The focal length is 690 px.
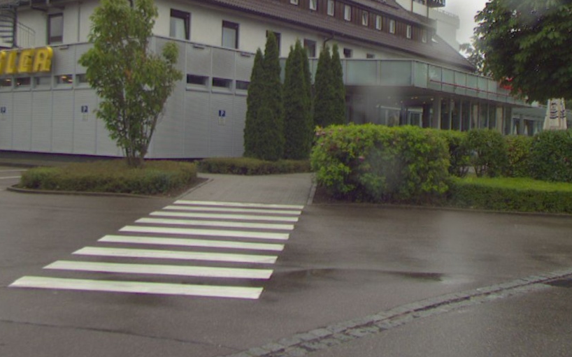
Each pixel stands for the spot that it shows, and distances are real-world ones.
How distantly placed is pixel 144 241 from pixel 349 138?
5970 millimetres

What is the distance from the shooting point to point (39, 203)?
11.7 meters

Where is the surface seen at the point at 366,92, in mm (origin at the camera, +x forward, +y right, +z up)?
(30692, 3539, 3670)

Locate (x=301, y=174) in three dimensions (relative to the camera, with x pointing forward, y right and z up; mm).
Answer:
(19063, 398, 125)

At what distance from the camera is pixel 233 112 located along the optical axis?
76.0 ft

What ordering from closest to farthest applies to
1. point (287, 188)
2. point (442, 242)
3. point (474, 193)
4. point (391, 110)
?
point (442, 242)
point (474, 193)
point (287, 188)
point (391, 110)

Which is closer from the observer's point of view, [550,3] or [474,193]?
[474,193]

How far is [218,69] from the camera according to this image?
22.4 meters

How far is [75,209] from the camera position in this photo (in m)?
11.0

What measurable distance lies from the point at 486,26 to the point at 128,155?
1095 cm

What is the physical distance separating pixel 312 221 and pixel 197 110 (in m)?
11.9

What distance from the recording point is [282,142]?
20.2m

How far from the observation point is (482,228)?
1078cm

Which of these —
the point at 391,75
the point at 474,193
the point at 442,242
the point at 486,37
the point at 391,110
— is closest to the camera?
the point at 442,242

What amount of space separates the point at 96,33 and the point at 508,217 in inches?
356

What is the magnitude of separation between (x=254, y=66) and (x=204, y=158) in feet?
9.69

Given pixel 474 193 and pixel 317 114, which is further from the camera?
pixel 317 114

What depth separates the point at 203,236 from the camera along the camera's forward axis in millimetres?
9174

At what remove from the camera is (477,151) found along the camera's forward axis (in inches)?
636

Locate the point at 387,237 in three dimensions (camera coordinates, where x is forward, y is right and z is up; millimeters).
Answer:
(9646, 1363, -772)

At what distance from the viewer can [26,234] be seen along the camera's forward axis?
29.2ft

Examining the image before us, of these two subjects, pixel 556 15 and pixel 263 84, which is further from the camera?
pixel 263 84

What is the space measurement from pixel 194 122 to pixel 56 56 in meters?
5.48
